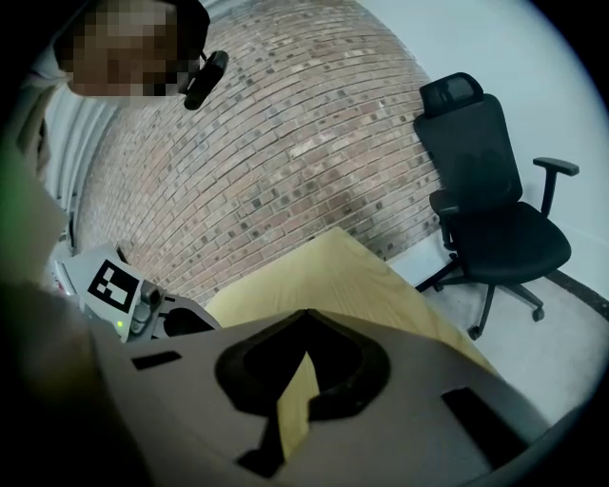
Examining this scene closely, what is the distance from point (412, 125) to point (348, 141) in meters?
0.406

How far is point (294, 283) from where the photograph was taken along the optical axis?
0.308 meters

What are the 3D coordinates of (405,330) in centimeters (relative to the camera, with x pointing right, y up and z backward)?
(9.5, -8.7, -10.7)

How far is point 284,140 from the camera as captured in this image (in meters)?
0.585

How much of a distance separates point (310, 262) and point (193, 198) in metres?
0.743

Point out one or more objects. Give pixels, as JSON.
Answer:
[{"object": "black mesh-backed office chair", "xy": [485, 209]}]

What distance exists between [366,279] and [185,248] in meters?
0.994

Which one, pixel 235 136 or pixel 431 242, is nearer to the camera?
pixel 235 136

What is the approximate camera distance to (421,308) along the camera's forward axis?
0.115 m

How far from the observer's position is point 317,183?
2.124ft

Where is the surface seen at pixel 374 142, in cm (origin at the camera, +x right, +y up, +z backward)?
(33.7, 47.8, -58.4)

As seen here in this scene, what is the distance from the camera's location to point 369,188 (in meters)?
0.654

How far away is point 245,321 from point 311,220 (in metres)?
0.534

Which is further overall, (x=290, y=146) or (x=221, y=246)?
(x=221, y=246)

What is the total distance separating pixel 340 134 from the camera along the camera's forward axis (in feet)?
1.895

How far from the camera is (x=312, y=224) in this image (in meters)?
0.706

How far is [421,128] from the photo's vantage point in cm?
50.6

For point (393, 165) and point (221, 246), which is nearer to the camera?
point (393, 165)
